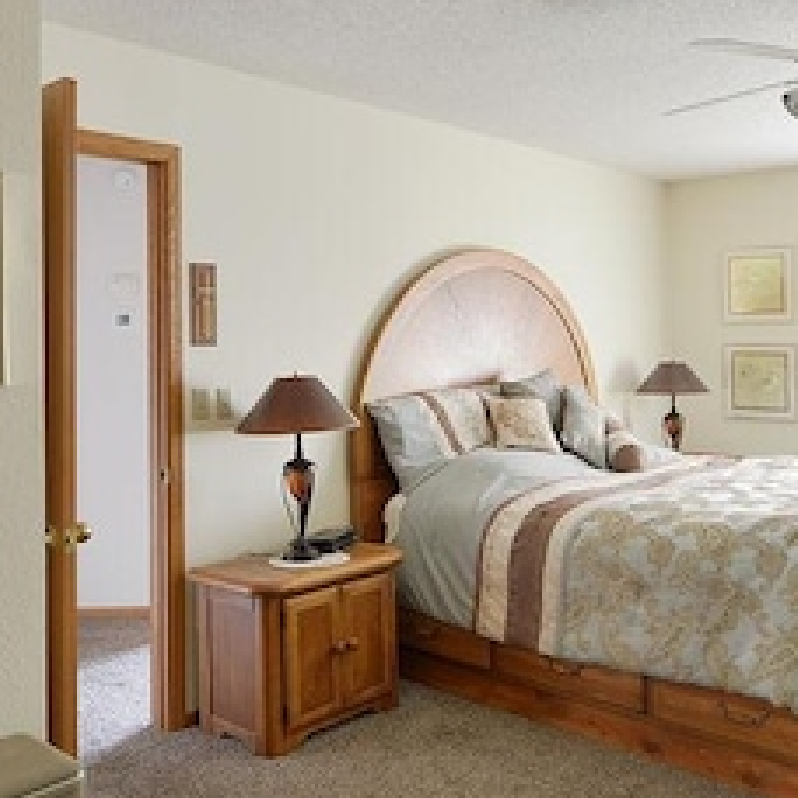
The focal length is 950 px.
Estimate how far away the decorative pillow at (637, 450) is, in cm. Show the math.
Opposite edges: (604, 453), (680, 453)
Real size ≈ 37.7 cm
Size in pixels = 680 - 604 = 76 px
Distance = focal length · real size / size in pixels = 950 · 37.7 / 76 = 471.2 cm
